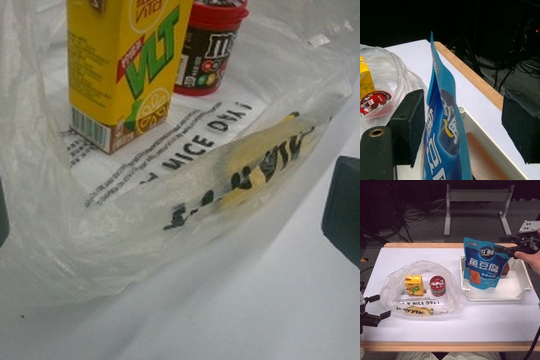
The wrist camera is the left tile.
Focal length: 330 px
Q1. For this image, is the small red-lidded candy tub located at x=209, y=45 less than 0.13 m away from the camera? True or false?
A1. False.

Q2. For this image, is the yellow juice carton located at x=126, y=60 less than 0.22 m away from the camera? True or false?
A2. True.

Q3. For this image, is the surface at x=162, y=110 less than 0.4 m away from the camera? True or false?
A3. True.

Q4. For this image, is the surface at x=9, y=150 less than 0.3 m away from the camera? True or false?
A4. True.

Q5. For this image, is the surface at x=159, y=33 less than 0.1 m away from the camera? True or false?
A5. False.

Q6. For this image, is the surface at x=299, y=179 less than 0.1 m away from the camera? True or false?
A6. False.

